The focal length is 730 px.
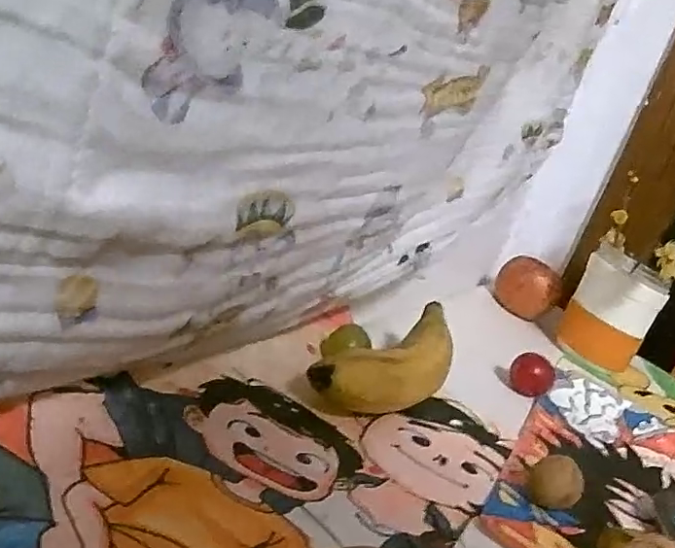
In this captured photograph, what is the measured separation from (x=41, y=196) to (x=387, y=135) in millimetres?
175

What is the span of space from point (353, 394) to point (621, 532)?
0.523ft

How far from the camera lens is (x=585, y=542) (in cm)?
31.3

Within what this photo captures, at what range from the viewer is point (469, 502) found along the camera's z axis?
305 mm

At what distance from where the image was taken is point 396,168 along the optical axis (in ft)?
1.103

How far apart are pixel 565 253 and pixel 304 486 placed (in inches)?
21.83

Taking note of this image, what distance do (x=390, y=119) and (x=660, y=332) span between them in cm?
74.5

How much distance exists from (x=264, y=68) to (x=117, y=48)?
5.9cm

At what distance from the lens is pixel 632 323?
2.053 feet

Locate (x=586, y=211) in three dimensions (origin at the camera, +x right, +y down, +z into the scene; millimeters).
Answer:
(261, -75, 737)

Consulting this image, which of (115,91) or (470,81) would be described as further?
(470,81)

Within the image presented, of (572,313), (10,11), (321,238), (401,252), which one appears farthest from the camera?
(572,313)

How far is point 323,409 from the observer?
0.338 metres

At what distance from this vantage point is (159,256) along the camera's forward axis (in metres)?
0.214

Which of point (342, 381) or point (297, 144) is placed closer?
point (297, 144)

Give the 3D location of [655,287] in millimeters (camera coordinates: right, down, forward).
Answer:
(287, 1, 615)

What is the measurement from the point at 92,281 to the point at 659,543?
20.4cm

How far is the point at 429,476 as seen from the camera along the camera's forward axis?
12.48 inches

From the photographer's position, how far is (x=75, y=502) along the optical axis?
19.8 cm

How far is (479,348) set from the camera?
1.775 ft

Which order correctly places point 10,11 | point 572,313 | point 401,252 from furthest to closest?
point 572,313
point 401,252
point 10,11

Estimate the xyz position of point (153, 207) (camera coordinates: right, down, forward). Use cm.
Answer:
(-5.2, -2.0, 20.1)

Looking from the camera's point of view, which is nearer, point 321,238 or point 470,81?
point 321,238
